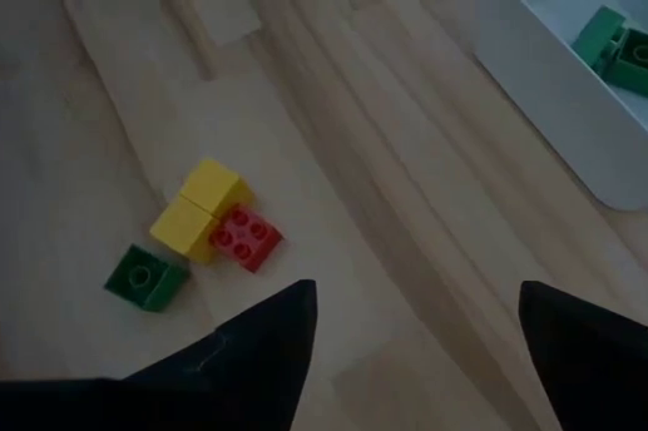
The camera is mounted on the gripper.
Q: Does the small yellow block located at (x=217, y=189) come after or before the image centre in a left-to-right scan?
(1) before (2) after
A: (1)
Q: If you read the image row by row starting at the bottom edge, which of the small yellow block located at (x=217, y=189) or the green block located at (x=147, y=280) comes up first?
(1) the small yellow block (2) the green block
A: (2)
